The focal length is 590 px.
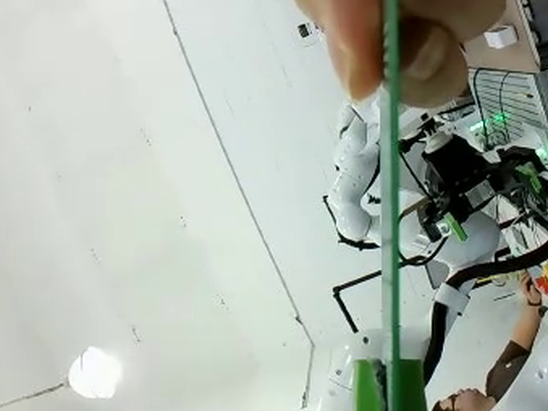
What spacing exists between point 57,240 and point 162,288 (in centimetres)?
117.2

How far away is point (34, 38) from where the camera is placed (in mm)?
5194

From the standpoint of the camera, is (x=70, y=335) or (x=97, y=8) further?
(x=70, y=335)

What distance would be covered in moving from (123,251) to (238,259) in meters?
1.139

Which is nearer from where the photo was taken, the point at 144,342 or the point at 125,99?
the point at 125,99

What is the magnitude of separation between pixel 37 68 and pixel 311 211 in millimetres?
3010

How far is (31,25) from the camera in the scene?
16.963 feet

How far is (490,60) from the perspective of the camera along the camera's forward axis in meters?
1.994

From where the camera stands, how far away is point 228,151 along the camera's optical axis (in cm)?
540.5

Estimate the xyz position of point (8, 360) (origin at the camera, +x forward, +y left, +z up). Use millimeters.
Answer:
(5596, 2856, -1568)

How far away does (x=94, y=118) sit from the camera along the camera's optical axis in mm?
5350

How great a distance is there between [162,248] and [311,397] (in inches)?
78.97

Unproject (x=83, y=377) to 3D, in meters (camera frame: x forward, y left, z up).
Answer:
(3.493, 1.250, -1.073)

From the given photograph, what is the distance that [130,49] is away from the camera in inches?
205.90

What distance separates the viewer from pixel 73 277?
5.628 meters

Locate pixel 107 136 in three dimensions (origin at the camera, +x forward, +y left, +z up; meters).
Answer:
(5.381, 1.596, 0.652)

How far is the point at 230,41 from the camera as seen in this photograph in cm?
518.9

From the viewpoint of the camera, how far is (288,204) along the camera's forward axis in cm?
551.0

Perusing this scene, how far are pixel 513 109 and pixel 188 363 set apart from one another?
469.1 cm

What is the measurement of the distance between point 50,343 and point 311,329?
276.9cm

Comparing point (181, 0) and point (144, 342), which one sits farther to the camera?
point (144, 342)
